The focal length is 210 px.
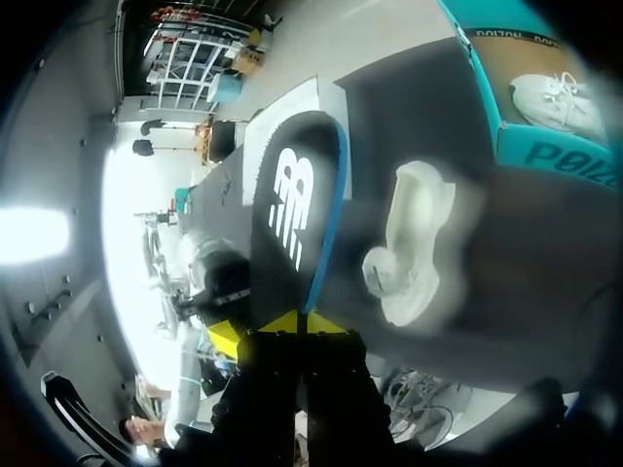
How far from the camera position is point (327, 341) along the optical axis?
0.281 feet

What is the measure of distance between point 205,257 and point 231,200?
0.861 metres

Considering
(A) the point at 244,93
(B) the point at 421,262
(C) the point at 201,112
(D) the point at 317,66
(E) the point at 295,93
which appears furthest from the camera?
(C) the point at 201,112

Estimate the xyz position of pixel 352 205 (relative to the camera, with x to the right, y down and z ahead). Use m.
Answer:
(0.107, -0.065, 0.451)

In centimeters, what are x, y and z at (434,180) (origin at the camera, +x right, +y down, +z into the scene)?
(18.5, -7.7, 24.4)

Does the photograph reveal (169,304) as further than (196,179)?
No

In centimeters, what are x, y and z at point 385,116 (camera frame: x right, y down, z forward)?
(16.9, -24.8, 35.5)

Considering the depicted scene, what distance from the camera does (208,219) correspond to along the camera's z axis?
1.481 m

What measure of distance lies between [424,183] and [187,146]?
489.3cm

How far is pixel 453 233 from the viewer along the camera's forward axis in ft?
0.930

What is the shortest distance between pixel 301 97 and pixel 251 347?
497 mm

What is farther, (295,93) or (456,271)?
(295,93)

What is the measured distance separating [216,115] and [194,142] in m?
0.811

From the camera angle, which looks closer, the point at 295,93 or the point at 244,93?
the point at 295,93

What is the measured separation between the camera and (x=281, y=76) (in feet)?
6.171

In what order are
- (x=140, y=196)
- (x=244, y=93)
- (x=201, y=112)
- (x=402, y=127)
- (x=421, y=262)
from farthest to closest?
(x=201, y=112), (x=140, y=196), (x=244, y=93), (x=402, y=127), (x=421, y=262)

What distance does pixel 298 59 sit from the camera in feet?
5.382

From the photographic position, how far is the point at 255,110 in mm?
2361

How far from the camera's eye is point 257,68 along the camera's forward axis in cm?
225.1

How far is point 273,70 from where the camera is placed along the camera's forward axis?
6.600 ft

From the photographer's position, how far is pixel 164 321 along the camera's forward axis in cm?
144.6

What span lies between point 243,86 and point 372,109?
11.255ft

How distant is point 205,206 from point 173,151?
3285mm
